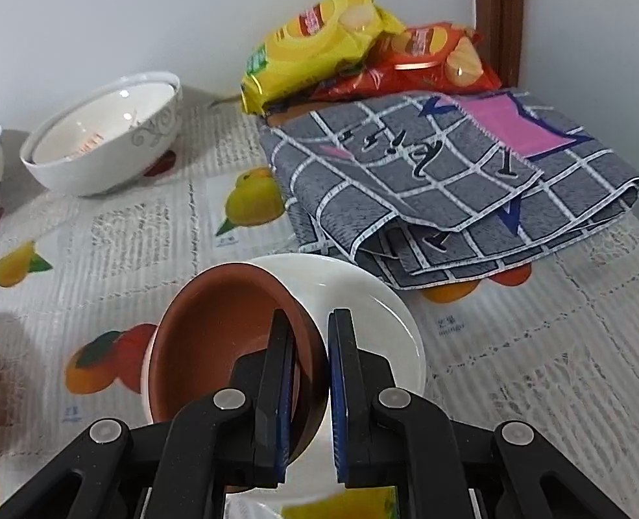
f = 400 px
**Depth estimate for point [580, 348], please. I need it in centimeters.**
20.1 centimeters.

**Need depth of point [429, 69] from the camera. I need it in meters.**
0.351 meters.

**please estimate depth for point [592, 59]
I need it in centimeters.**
35.6 centimeters.

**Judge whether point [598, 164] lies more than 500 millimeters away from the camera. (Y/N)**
N.

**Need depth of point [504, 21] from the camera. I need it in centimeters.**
45.6 centimeters.

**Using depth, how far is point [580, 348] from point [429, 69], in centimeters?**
28.9 centimeters.

